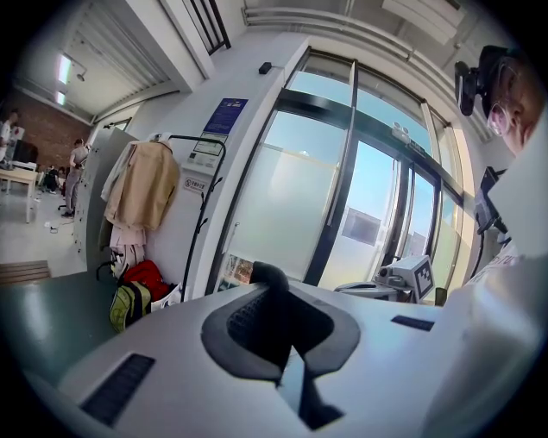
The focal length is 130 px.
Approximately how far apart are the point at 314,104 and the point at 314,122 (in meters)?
0.224

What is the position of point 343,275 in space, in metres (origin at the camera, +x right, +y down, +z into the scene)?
(0.725, 0.598, 1.217)

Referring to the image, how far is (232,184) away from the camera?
1.141 meters

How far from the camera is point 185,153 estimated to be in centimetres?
103.2

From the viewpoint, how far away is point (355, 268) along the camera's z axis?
121.1 centimetres

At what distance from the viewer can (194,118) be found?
105.6cm

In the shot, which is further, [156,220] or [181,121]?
[181,121]

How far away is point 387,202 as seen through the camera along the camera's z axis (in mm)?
1216

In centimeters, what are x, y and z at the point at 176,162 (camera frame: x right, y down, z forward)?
(-93.6, -54.2, 102.5)

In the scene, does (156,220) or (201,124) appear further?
(201,124)

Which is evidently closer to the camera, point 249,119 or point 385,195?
point 249,119

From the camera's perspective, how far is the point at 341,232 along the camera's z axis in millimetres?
1228

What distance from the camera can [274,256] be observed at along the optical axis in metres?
1.304

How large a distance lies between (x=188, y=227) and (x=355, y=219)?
1.612 m

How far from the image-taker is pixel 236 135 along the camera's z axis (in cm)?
100.3

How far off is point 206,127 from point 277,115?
0.885 metres

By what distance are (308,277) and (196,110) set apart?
2.151 meters
